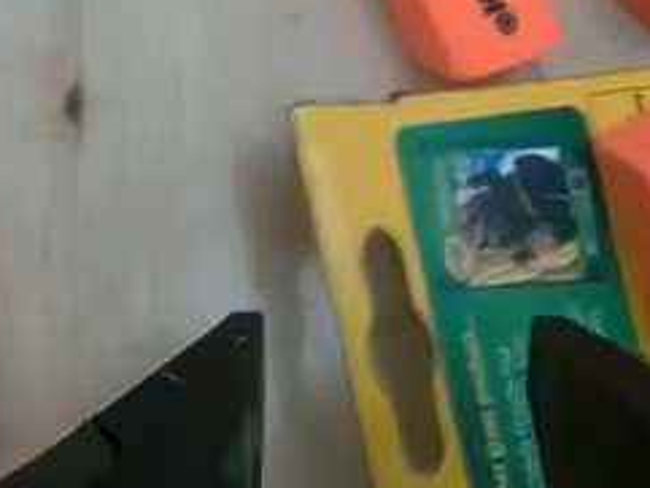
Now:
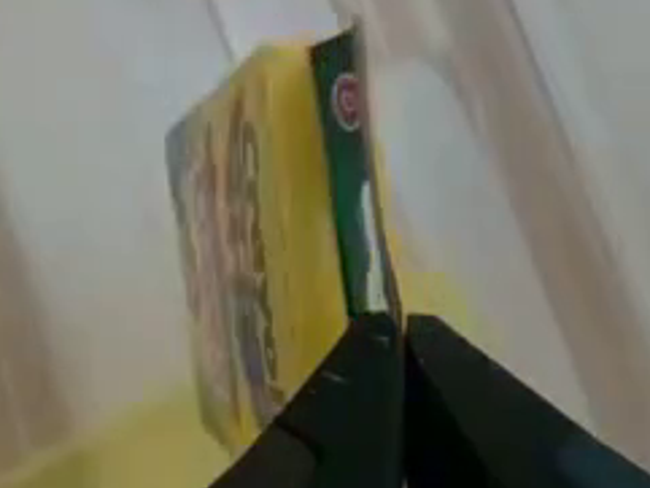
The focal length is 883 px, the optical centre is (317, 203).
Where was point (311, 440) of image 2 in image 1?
on the gripper
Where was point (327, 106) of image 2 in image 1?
moved
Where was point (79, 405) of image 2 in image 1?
out of view
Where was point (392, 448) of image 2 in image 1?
on the gripper
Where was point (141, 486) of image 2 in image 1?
out of view
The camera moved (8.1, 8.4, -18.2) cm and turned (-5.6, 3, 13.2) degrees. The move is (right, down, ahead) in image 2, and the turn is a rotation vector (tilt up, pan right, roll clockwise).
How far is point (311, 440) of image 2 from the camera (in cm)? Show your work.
Match in image 1: it moves with the camera, so can't triangulate
Depth by eye ≈ 7.2 cm
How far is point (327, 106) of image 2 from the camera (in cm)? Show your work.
Match in image 1: it moved, so can't triangulate
Depth by eye ≈ 12.7 cm
